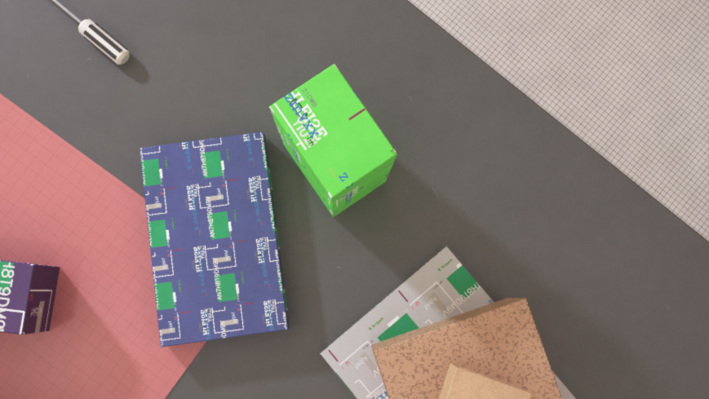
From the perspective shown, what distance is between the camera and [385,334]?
775 millimetres

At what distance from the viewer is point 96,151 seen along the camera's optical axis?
80.1 cm

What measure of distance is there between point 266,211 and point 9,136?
28.6 centimetres

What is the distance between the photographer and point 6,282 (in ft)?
2.346

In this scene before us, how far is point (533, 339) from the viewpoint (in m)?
0.700

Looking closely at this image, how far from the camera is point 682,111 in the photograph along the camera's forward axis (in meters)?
1.674

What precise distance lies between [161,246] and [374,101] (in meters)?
0.267

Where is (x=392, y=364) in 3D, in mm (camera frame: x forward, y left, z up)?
(694, -35, -150)

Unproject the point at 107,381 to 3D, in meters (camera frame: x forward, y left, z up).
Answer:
(0.772, 0.251, -0.185)

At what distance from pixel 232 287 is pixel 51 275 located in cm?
18.2

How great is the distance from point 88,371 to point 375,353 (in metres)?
0.302

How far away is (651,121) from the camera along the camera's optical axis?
1669mm

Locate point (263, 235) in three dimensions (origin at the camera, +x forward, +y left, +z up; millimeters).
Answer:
(766, 92, -36)

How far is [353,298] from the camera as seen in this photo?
78.8cm

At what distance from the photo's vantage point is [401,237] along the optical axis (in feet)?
2.614

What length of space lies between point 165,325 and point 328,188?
9.64 inches

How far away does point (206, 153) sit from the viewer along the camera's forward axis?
0.775 metres
